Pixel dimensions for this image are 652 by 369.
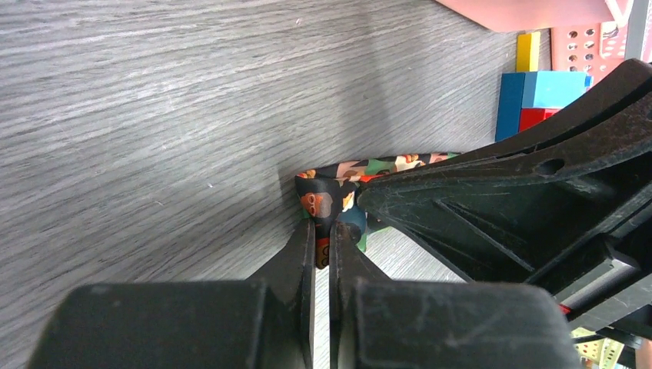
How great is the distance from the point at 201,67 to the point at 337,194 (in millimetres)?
71

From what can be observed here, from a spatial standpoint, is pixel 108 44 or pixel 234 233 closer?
pixel 108 44

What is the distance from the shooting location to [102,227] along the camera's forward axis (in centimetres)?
10.2

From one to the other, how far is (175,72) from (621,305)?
174 millimetres

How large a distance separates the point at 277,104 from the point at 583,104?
0.12m

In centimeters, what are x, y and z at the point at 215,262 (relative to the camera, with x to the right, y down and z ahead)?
(-4.3, 3.1, 13.0)

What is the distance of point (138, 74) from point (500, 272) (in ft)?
0.53

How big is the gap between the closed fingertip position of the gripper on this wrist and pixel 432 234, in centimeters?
5.4

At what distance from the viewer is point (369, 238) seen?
0.20 m

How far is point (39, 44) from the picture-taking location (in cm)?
8.5

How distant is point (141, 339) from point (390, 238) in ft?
0.64

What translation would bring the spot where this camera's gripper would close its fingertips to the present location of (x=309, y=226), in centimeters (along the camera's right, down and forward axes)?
(-0.3, -0.2, -1.8)

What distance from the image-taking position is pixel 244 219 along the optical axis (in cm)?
13.7

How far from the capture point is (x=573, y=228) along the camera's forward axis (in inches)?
4.83

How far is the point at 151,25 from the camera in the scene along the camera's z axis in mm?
103

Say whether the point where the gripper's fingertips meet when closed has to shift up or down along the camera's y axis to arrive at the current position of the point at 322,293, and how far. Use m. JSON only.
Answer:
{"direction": "down", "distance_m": 0.039}

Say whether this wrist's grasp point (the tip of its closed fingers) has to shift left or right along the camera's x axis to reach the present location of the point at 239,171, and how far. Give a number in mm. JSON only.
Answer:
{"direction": "left", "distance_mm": 31}

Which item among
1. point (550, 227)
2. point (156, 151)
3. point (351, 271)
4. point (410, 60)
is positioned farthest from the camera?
point (410, 60)

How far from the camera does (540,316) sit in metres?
0.03

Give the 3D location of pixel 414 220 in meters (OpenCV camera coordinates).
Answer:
(0.041, 0.017, 0.157)

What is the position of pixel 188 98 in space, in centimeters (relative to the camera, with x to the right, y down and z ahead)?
(-4.7, -3.0, 11.4)

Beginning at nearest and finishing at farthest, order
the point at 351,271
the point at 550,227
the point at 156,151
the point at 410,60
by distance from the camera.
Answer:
1. the point at 351,271
2. the point at 156,151
3. the point at 550,227
4. the point at 410,60

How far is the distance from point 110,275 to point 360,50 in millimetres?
146

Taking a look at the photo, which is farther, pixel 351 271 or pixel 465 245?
pixel 465 245

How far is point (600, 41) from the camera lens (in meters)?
0.36

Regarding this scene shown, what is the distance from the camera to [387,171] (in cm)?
19.1
